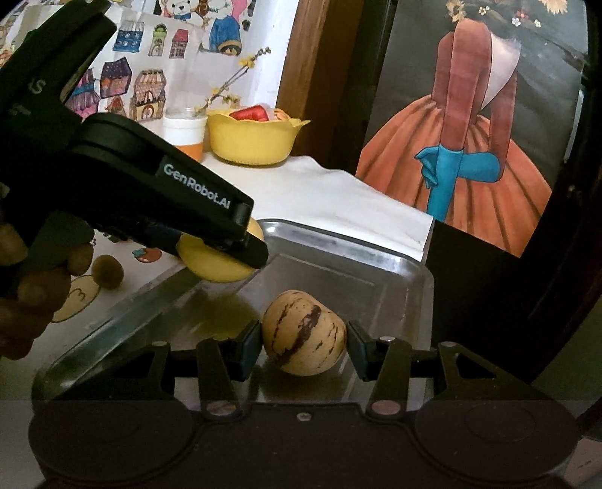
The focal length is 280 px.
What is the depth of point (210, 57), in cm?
44.5
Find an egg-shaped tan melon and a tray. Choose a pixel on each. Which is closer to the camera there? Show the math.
Egg-shaped tan melon: at (304, 335), depth ~ 11.8 cm
Tray: at (368, 284), depth ~ 25.7 cm
Compare the depths: 11.8 < 25.7
Answer: egg-shaped tan melon
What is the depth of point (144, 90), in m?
0.360
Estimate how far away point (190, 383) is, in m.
0.131
